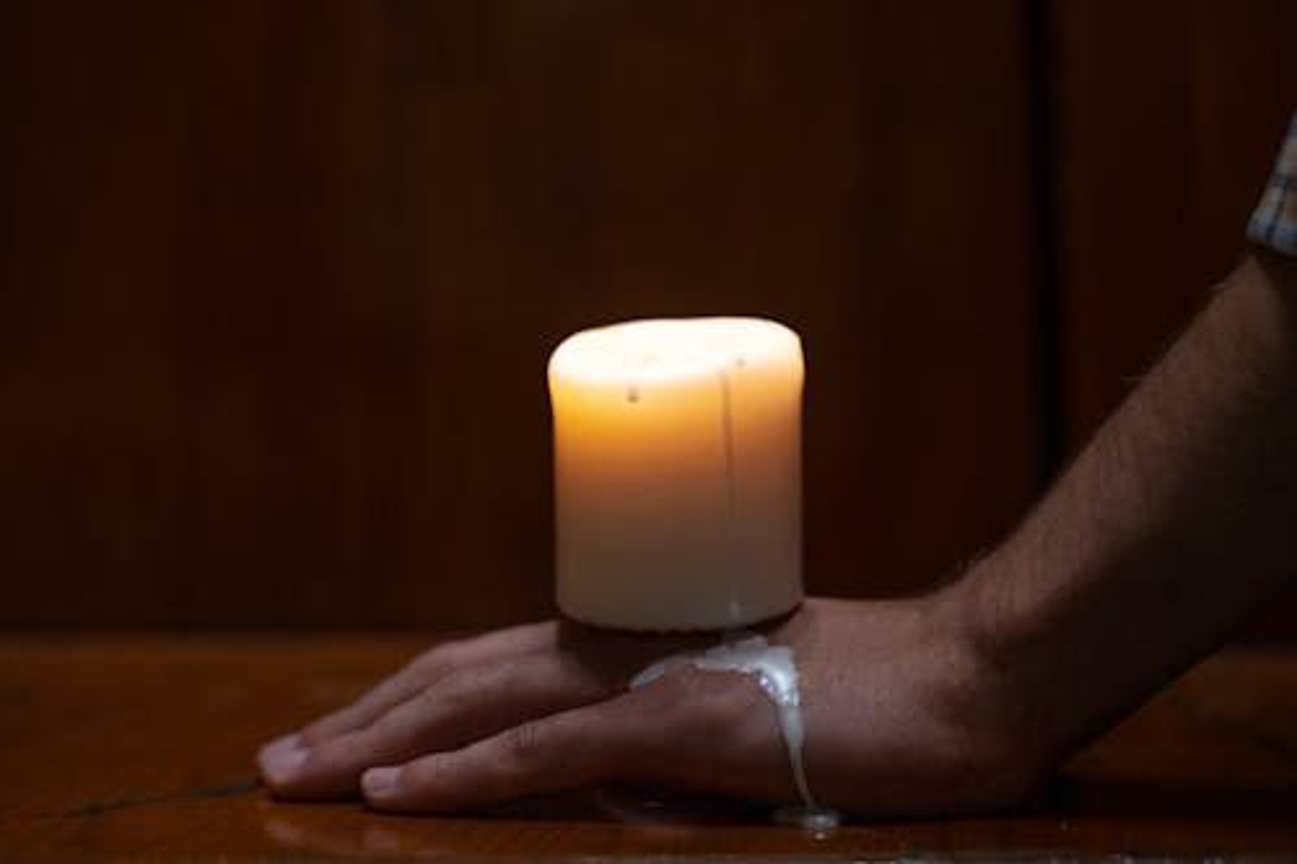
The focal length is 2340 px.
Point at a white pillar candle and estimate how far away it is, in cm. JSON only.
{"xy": [678, 473], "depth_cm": 60.1}
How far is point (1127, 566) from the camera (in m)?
0.566
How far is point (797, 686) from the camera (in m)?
0.598
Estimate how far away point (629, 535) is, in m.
0.605
